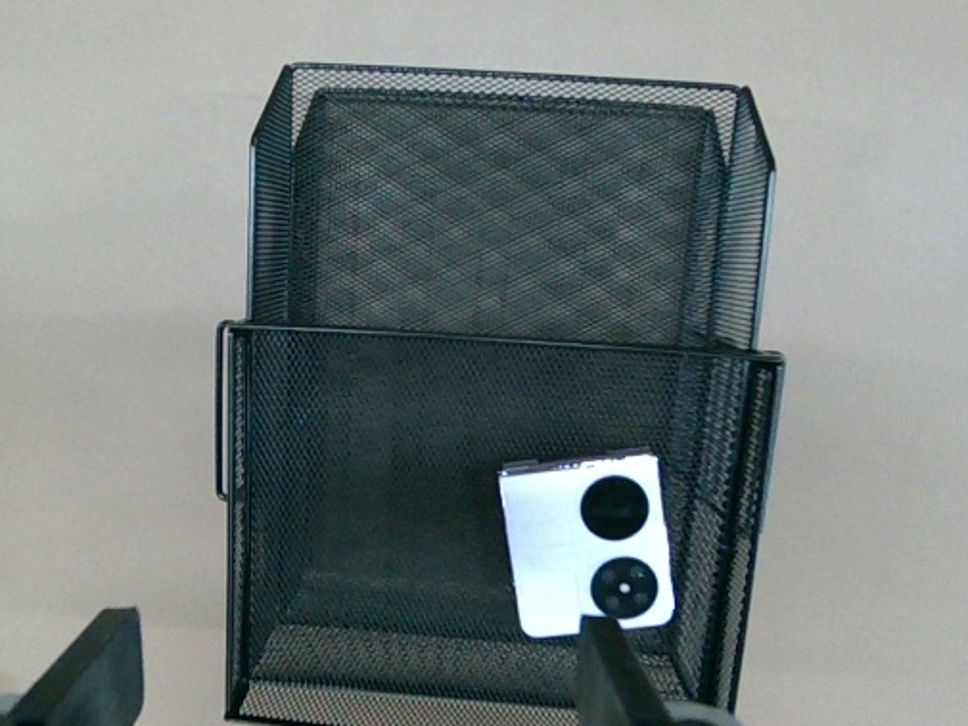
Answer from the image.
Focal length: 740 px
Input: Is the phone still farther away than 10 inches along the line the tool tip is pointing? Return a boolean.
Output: false
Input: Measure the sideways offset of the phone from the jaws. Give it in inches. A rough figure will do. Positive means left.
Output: -4
